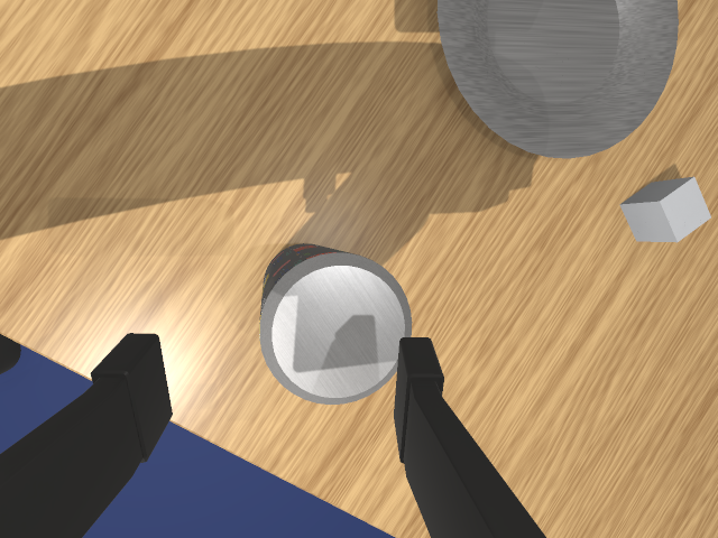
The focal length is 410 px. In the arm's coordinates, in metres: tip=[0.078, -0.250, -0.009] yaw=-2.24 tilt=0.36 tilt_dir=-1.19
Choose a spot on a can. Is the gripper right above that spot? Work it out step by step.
Can: pixel (331, 323)
Going straight down, the gripper lands at: (280, 351)
Gap right in the image ~ 0.017 m
Gap up in the image ~ 0.009 m
Image right, in the arm's axes = (cos(yaw), sin(yaw)) = (cos(-2.24), sin(-2.24)) = (-0.620, -0.784)
Image up, in the arm's axes = (-sin(yaw), cos(yaw)) = (0.784, -0.620)
Move = gap right * image right + gap up * image up = 0.017 * (-0.620, -0.784) + 0.009 * (0.784, -0.620) = (-0.003, -0.019) m
Target = tip + move = (0.078, -0.250) + (-0.003, -0.019) = (0.075, -0.269) m
Distance to move = sqrt((-0.003)**2 + (-0.019)**2) = 0.019 m
Lined up (within 0.02 m)? 0.019 < 0.02, so yes
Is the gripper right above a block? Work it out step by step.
Block: pixel (665, 211)
Going straight down, the gripper lands at: (280, 351)
Gap right in the image ~ 0.263 m
Gap up in the image ~ 0.059 m
Image right, in the arm's axes = (cos(yaw), sin(yaw)) = (cos(-2.24), sin(-2.24)) = (-0.620, -0.784)
Image up, in the arm's axes = (-sin(yaw), cos(yaw)) = (0.784, -0.620)
Move = gap right * image right + gap up * image up = 0.263 * (-0.620, -0.784) + 0.059 * (0.784, -0.620) = (-0.117, -0.243) m
Target = tip + move = (0.078, -0.250) + (-0.117, -0.243) = (-0.039, -0.493) m
Distance to move = sqrt((-0.117)**2 + (-0.243)**2) = 0.270 m
Lined up (within 0.02 m)? 0.270 >= 0.02, so no
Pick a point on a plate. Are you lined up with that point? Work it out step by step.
Plate: pixel (560, 67)
Going straight down, the gripper lands at: (280, 351)
Gap right in the image ~ 0.196 m
Gap up in the image ~ 0.159 m
Image right, in the arm's axes = (cos(yaw), sin(yaw)) = (cos(-2.24), sin(-2.24)) = (-0.620, -0.784)
Image up, in the arm's axes = (-sin(yaw), cos(yaw)) = (0.784, -0.620)
Move = gap right * image right + gap up * image up = 0.196 * (-0.620, -0.784) + 0.159 * (0.784, -0.620) = (0.003, -0.252) m
Target = tip + move = (0.078, -0.250) + (0.003, -0.252) = (0.081, -0.502) m
Distance to move = sqrt(0.003**2 + (-0.252)**2) = 0.252 m
Lined up (within 0.02 m)? 0.252 >= 0.02, so no
